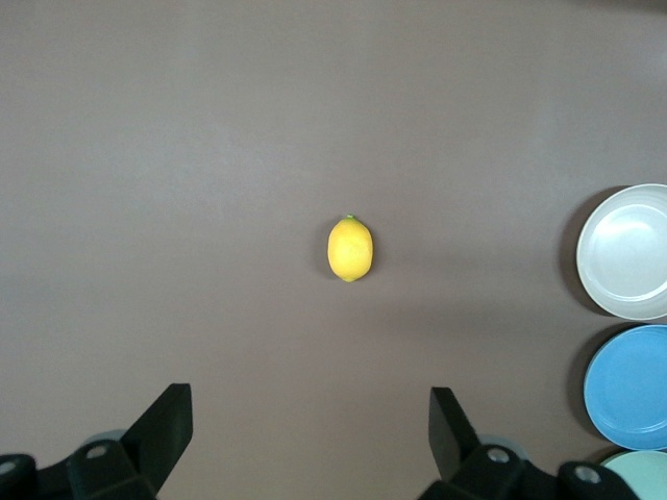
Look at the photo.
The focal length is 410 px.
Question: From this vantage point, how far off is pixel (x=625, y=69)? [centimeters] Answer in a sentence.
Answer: Pixel (x=625, y=69) sits about 57.6 cm away.

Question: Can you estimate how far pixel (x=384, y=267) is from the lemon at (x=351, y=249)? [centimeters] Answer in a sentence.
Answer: It's about 8.4 cm.

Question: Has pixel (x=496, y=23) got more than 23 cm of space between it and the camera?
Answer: Yes

